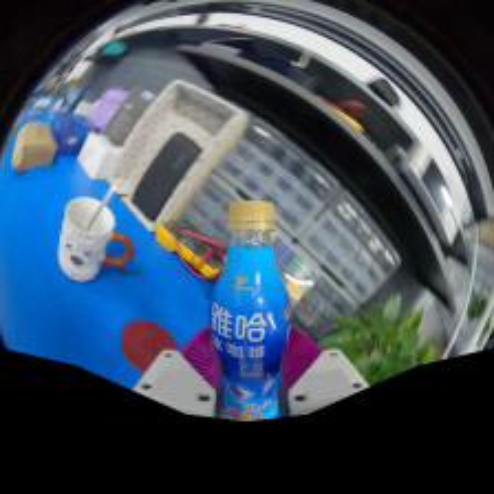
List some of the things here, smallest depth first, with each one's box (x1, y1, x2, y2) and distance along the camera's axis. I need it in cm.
1. red round coaster: [121, 320, 179, 373], 20.8 cm
2. black case: [132, 132, 201, 221], 37.4 cm
3. yellow multimeter: [154, 223, 223, 278], 42.1 cm

